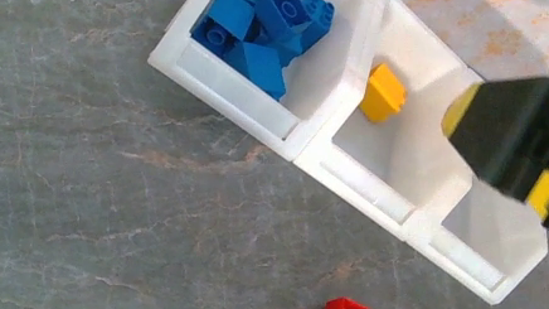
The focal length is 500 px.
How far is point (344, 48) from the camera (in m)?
0.37
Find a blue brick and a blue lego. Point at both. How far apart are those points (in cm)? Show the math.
Blue brick: pixel (320, 10), depth ≈ 42.2 cm
Blue lego: pixel (256, 61), depth ≈ 36.1 cm
Difference across the image ≈ 7.5 cm
Depth difference = 42.2 − 36.1 = 6.1 cm
Distance = √(difference across the image² + depth difference²) = √(7.5² + 6.1²) = 9.7 cm
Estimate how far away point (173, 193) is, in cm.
31.9
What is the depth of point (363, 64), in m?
0.36
